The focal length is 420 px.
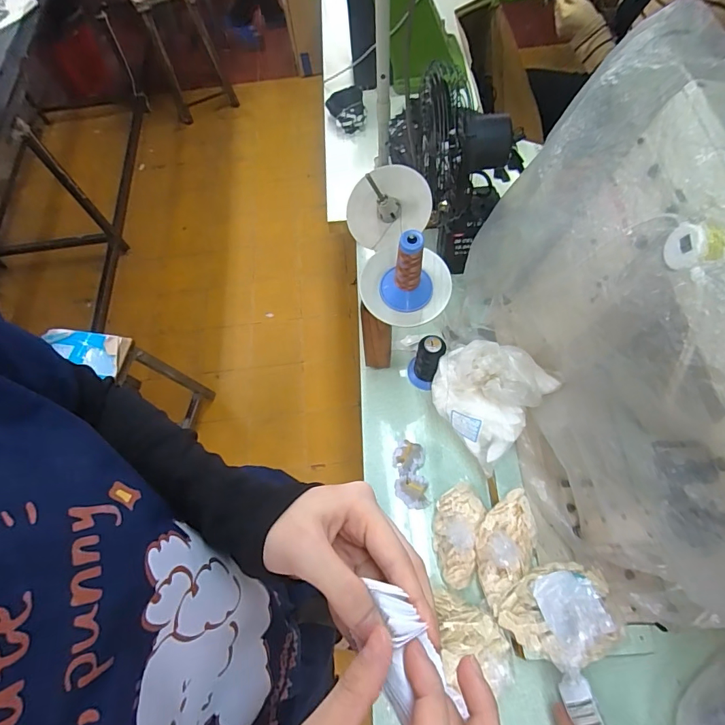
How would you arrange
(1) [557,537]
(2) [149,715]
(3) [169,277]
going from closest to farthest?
1. (2) [149,715]
2. (1) [557,537]
3. (3) [169,277]

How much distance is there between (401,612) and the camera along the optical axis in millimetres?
209

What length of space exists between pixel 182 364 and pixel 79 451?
59.19 inches

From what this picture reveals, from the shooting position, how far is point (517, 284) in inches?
25.02

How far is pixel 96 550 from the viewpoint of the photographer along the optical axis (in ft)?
0.672

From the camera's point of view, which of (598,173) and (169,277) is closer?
(598,173)

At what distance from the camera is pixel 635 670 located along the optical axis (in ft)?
1.924

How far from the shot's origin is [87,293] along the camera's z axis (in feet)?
5.525

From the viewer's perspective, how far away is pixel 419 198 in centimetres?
60.4

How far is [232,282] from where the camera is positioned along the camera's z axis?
1.718 meters

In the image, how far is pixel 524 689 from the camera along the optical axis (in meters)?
0.559

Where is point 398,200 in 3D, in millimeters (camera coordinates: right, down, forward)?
(52, -236, 620)

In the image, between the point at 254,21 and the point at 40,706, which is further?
the point at 254,21

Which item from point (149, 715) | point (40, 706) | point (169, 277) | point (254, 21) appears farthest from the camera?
point (254, 21)

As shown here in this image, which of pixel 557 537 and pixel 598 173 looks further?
pixel 557 537

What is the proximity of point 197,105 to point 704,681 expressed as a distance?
2.435m

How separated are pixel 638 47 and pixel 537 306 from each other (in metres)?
0.312

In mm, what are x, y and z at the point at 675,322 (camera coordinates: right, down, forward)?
(267, -34, 362)

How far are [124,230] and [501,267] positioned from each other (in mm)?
1665

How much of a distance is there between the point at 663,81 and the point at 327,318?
1.304m

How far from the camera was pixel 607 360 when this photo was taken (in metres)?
0.461

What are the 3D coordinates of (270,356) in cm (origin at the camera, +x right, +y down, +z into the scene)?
(-35.0, -2.2, 161.5)

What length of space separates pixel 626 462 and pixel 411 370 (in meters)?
0.370
